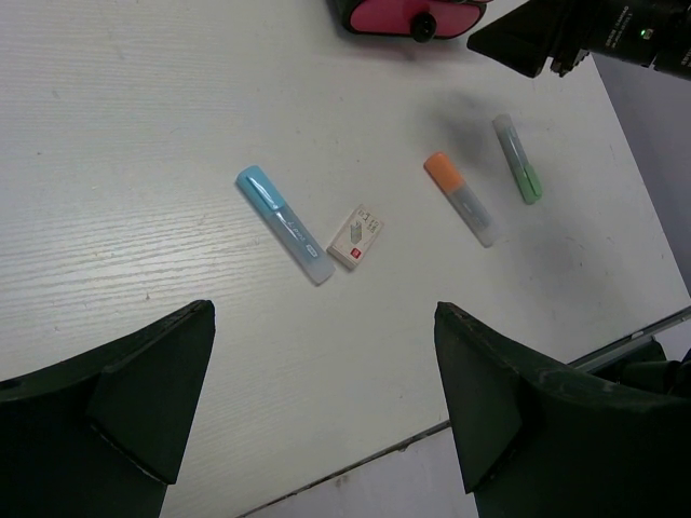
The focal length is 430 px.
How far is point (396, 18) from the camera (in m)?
0.46
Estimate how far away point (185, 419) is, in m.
0.12
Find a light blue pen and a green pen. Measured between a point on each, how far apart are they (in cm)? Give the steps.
Light blue pen: pixel (253, 182), depth ≈ 36.2 cm
Green pen: pixel (524, 173), depth ≈ 52.4 cm
Difference across the image ≈ 30.7 cm
Depth difference = 52.4 - 36.2 = 16.2 cm
Distance = √(difference across the image² + depth difference²) = √(30.7² + 16.2²) = 34.7 cm
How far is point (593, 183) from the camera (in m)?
0.60
